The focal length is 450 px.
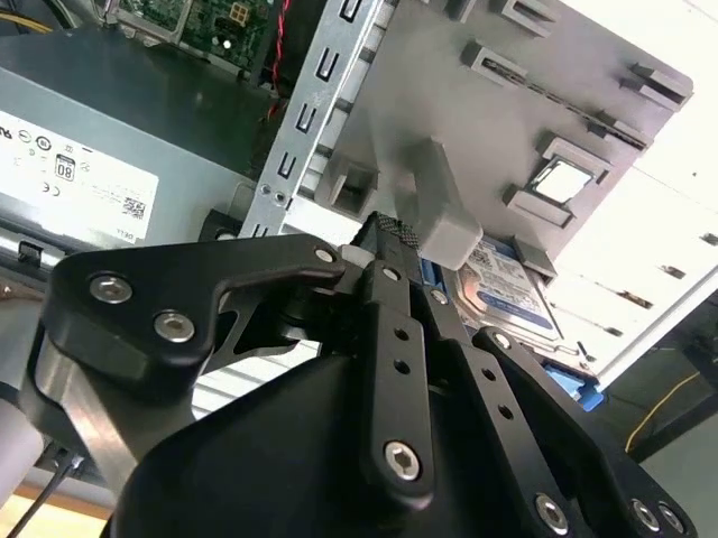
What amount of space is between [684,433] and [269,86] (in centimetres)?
209.1

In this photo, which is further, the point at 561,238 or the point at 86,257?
the point at 561,238

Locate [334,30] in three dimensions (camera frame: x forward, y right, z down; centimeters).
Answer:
(15.9, -0.8, -8.5)

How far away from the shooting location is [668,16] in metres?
0.300

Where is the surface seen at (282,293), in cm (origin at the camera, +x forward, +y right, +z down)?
(10.4, -1.7, 0.6)

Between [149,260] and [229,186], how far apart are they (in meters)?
0.135

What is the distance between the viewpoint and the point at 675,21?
0.302 meters

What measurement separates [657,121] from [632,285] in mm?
158

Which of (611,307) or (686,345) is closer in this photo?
(611,307)

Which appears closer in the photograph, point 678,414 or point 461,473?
point 461,473

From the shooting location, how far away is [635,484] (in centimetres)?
8.4

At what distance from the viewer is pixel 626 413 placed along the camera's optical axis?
1674mm

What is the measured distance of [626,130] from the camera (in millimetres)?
312

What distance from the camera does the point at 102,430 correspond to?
0.065 meters

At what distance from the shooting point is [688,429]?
166.3 centimetres

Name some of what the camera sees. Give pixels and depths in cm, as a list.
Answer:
- disk (507,286): 31.5 cm

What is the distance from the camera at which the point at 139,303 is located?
0.237 ft

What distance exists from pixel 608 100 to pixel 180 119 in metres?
0.295
